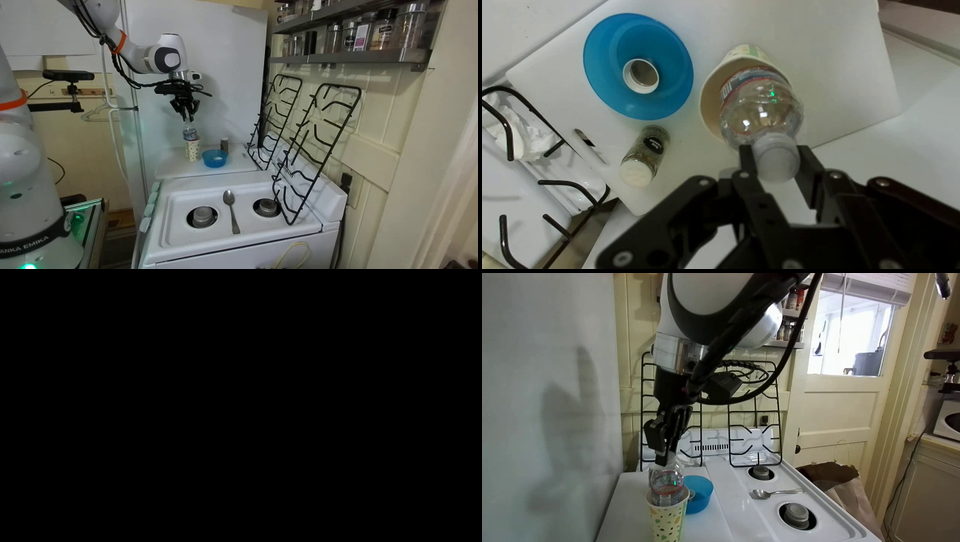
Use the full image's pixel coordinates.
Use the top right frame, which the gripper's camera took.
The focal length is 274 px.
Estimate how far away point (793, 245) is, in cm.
7.7
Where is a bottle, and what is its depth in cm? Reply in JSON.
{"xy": [760, 109], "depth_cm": 18.3}
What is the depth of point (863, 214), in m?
0.093
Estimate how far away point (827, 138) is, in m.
0.381
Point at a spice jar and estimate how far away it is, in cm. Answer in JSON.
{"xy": [646, 155], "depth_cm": 33.1}
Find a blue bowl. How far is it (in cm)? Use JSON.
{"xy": [605, 75], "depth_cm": 32.4}
